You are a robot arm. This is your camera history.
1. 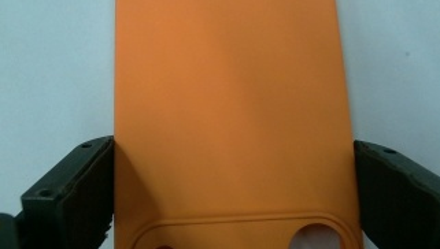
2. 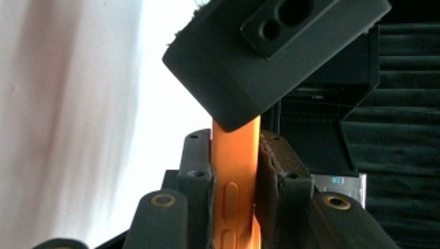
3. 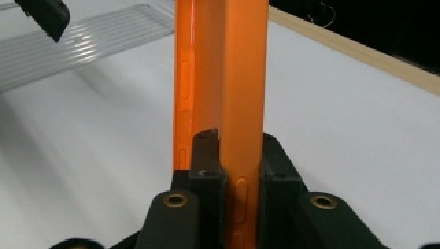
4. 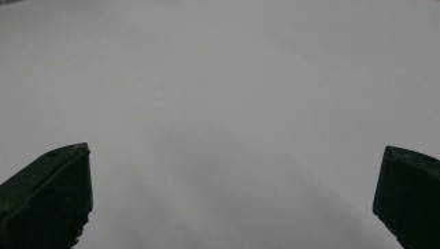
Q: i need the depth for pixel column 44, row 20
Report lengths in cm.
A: 26.9 cm
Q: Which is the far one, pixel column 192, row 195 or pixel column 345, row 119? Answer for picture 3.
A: pixel column 345, row 119
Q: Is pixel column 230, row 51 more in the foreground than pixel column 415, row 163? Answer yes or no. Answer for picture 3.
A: yes
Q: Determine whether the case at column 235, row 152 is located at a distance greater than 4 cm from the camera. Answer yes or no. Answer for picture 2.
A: yes
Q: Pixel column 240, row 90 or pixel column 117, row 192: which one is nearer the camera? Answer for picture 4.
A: pixel column 117, row 192
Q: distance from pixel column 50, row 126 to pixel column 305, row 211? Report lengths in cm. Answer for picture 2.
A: 10.3 cm
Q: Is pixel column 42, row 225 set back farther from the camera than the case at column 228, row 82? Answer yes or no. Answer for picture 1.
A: no
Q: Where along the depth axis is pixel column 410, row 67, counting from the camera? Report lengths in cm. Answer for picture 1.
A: 11.3 cm
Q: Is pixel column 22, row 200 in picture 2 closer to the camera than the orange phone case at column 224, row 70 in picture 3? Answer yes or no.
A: no
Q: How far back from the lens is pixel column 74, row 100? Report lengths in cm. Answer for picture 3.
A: 26.5 cm
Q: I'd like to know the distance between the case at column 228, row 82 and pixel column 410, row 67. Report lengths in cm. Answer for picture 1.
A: 7.2 cm
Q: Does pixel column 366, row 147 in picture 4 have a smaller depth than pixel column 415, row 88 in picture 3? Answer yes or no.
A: yes
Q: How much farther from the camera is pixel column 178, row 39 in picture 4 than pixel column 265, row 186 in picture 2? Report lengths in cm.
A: 17.7 cm
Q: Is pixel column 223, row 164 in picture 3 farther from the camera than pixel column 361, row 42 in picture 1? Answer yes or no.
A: no
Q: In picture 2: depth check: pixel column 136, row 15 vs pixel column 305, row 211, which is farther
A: pixel column 136, row 15
